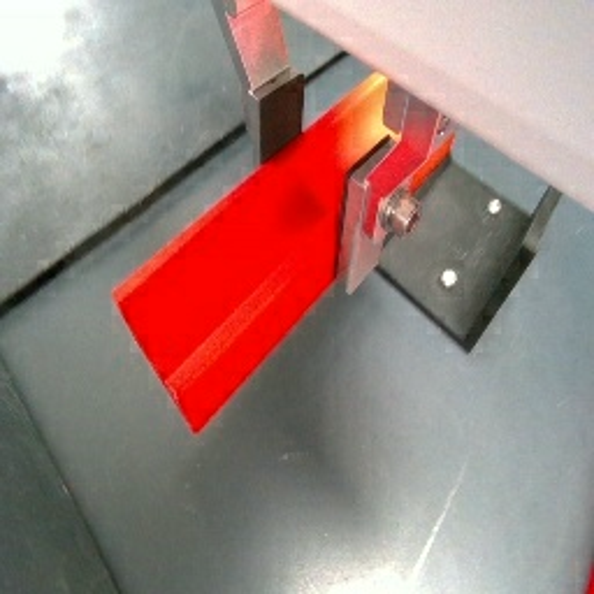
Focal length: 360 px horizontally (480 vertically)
[request] Quick one: depth of the spot at (15, 124) (millimetres)?
[reply] 226
[request] Length of the straight line joining the spot at (82, 432) and the spot at (326, 198) (millimetres)?
[reply] 162
[request] distance between the spot at (277, 219) and the spot at (61, 203) (millimetres)?
[reply] 172
[request] Looking at this photo, would you say the spot at (82, 432) is nearer to the camera than the spot at (397, 309)? Reply YES or NO.
[reply] YES.
[request] Find the depth of the spot at (277, 219). Give it in millimetres.
[reply] 152
[request] How distant is the spot at (397, 309) from the spot at (15, 124) (millimetres)?
[reply] 262
[request] Can you tell how far the spot at (326, 198) is from the camera (millimetres)?
[reply] 159
[request] Along the viewing direction, how far away is the spot at (61, 203) (millimetres)?
[reply] 239
